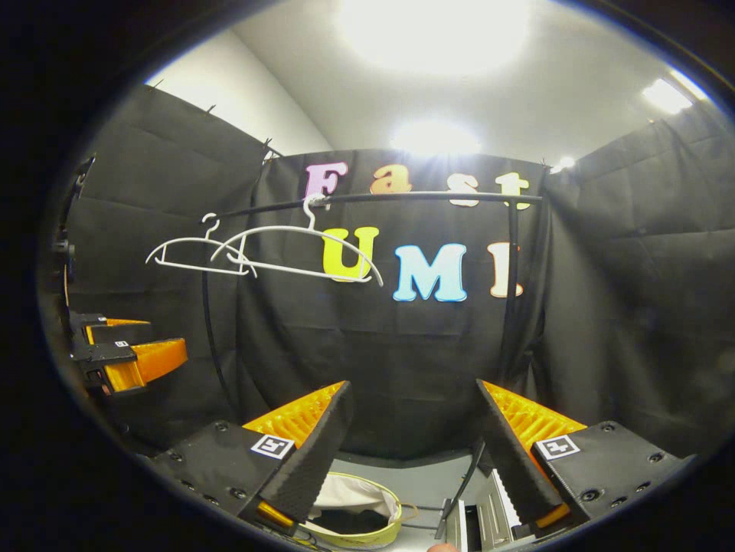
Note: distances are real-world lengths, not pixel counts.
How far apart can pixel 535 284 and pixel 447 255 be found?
0.446 m

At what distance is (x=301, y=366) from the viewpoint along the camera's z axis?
3.665 ft

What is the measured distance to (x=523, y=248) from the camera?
979mm

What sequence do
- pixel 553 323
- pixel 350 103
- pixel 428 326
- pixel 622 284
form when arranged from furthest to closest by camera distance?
pixel 350 103 > pixel 428 326 > pixel 553 323 > pixel 622 284

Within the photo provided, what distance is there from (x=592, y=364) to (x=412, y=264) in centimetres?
91.2

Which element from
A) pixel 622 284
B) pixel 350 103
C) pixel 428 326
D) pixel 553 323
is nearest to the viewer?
pixel 622 284

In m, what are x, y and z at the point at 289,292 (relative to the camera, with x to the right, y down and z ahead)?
(-0.390, 0.089, 1.178)

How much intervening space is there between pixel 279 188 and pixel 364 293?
93.1 centimetres

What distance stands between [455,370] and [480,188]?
1.050 meters

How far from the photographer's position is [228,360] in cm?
102.0

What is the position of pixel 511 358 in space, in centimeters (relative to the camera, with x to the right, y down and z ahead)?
(65.8, 44.3, 94.0)

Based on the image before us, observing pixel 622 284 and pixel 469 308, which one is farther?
pixel 469 308

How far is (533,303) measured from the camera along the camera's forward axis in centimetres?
90.1

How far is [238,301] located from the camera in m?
1.199

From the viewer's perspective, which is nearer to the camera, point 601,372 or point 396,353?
point 601,372

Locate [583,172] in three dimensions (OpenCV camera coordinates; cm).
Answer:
(88.2, -52.8, 64.4)

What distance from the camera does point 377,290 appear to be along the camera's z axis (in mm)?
1132

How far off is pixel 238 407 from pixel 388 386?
0.812 m

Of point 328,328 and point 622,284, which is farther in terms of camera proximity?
point 328,328

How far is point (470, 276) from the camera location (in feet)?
3.416

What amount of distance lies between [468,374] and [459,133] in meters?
3.079

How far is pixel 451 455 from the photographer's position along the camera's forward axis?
0.967m

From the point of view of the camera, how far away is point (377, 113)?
234.4cm
